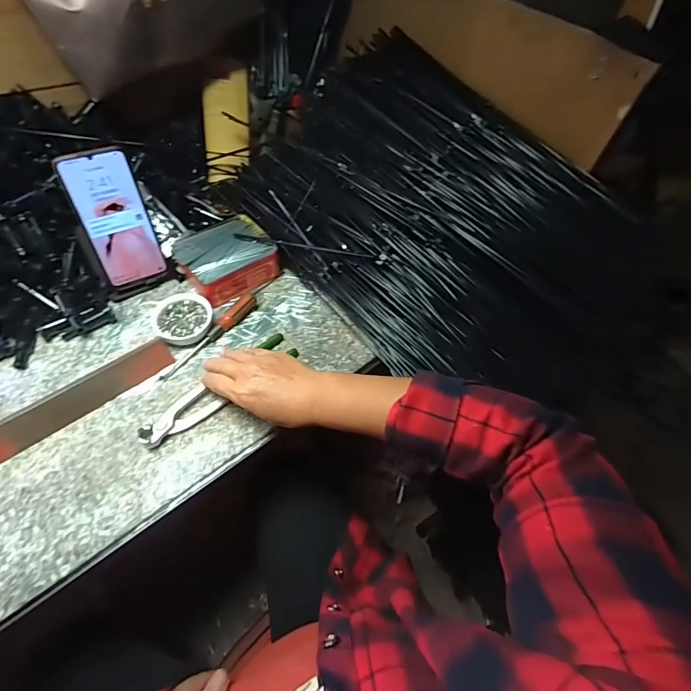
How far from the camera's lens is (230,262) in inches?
21.52

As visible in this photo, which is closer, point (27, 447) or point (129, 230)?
point (27, 447)

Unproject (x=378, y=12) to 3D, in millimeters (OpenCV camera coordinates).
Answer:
(57, -581, 679)

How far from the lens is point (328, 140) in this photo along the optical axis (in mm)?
573

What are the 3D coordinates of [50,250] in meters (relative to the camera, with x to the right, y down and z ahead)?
(-0.391, -0.127, 0.516)

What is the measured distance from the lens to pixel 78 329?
494 mm

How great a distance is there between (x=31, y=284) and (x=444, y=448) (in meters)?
0.556

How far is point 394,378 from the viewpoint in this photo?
15.38 inches

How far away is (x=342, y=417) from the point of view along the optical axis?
38.3 cm

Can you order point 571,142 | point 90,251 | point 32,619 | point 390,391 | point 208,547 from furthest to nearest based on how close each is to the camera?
point 208,547
point 32,619
point 571,142
point 90,251
point 390,391

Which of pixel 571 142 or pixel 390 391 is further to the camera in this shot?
pixel 571 142

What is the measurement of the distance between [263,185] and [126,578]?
0.766 m

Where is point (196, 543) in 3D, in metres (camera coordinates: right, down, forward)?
(-0.325, 0.431, 0.883)

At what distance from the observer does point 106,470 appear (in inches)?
16.73

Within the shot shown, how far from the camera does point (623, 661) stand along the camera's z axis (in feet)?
0.642

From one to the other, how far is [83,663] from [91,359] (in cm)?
56.4

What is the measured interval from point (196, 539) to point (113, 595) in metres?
0.177

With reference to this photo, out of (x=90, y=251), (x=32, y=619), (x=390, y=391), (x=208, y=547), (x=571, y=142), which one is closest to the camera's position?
(x=390, y=391)

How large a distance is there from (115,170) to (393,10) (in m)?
0.536

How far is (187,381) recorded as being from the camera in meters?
0.487

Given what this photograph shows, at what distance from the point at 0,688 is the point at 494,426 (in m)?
0.803

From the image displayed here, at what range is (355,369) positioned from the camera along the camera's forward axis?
1.698ft

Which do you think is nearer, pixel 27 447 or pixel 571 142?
pixel 27 447
